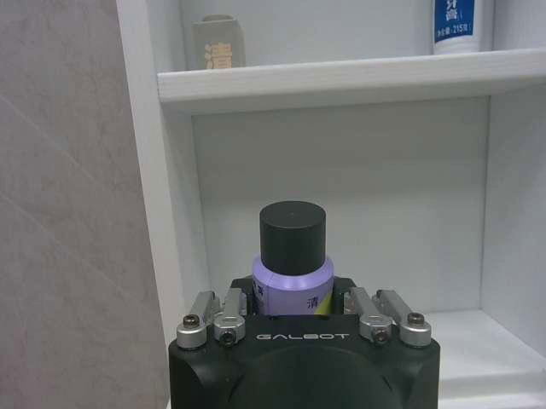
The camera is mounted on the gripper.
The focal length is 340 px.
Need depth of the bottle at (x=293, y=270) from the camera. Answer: 18.4 cm
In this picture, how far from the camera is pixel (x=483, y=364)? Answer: 25.8 cm
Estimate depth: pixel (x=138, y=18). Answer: 19.1 cm
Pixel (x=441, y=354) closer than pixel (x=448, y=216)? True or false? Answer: true
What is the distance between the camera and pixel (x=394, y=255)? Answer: 32.6 cm
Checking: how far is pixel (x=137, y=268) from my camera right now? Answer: 32.0 cm
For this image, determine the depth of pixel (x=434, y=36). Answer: 26.8 cm
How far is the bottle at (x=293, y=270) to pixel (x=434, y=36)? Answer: 22.6 cm
